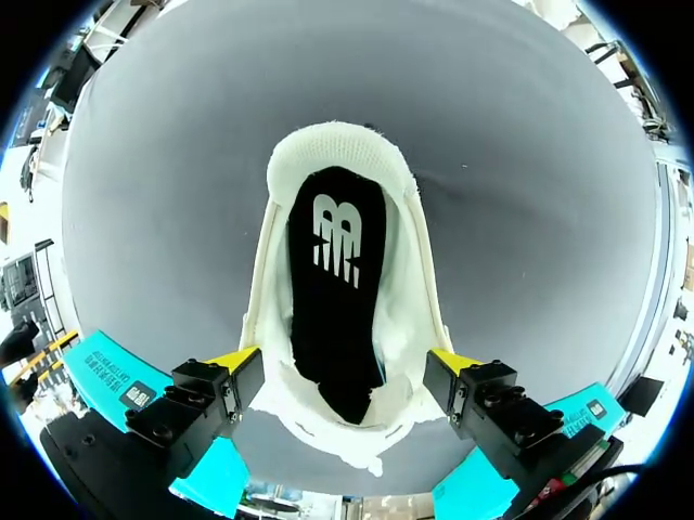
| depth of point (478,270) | 7 inches |
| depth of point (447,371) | 3 inches |
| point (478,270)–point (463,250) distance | 1 inch |
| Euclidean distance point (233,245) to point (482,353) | 11 inches |
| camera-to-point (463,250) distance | 7 inches |
